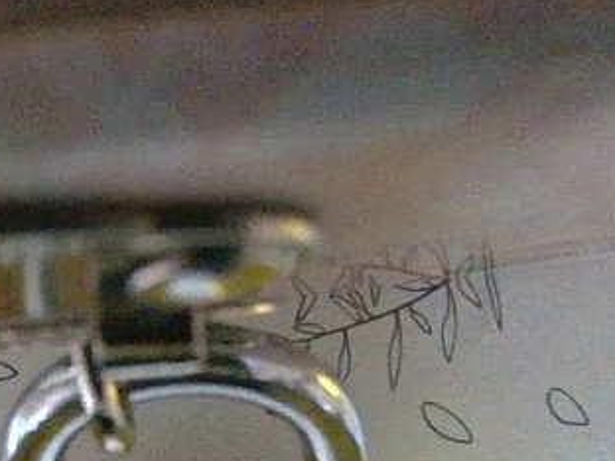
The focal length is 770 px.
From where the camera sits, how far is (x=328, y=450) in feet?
0.238

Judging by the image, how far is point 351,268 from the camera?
103mm

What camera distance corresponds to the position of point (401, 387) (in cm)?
10.1

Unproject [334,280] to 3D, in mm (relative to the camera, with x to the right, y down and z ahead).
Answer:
(3, 7, 102)

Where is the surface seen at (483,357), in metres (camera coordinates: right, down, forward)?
(0.022, 0.017, 0.103)

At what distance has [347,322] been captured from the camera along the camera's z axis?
10.2 cm

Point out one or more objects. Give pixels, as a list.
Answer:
- small brass padlock [202, 387]

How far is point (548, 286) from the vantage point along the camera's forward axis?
106 mm

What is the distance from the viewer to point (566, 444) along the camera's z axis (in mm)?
102

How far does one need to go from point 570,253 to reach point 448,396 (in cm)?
2.5

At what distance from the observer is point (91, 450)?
9.4cm

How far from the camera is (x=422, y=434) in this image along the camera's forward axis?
100 mm
